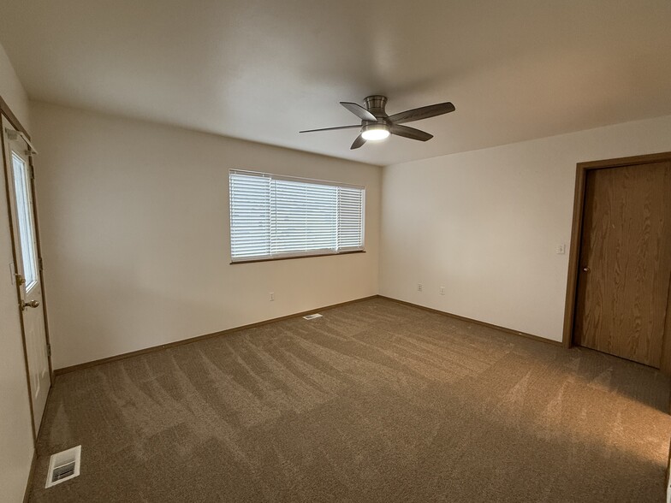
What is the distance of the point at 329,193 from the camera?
16.4 ft

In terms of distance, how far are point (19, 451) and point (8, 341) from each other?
585 millimetres

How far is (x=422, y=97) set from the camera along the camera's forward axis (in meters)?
2.52

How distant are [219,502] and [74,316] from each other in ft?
8.00

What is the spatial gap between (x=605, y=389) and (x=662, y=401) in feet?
1.21

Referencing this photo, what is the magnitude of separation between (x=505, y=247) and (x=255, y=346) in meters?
3.50

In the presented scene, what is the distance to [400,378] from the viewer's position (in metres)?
2.88

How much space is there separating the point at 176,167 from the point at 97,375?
2.27 meters

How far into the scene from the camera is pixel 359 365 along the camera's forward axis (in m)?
3.13

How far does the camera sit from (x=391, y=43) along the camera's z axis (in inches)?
69.8

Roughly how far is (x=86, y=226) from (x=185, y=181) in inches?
41.4

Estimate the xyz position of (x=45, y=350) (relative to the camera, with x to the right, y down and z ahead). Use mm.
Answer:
(-2562, 874, 2654)

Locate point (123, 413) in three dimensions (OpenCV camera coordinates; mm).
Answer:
(-1649, 1262, 2336)

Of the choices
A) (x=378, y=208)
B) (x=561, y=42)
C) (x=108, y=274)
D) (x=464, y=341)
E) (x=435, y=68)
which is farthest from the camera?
(x=378, y=208)

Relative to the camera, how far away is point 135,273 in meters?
3.23

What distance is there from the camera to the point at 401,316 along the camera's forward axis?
4750 mm

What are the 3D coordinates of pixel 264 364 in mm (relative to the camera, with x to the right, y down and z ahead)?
(-742, 1177, 3115)

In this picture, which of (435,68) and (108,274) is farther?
(108,274)

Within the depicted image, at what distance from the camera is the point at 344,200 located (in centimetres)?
521

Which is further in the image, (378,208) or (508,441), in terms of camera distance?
(378,208)

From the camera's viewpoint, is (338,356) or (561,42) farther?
(338,356)

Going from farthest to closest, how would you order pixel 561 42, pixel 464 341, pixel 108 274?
pixel 464 341 > pixel 108 274 > pixel 561 42

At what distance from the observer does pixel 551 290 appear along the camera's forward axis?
145 inches
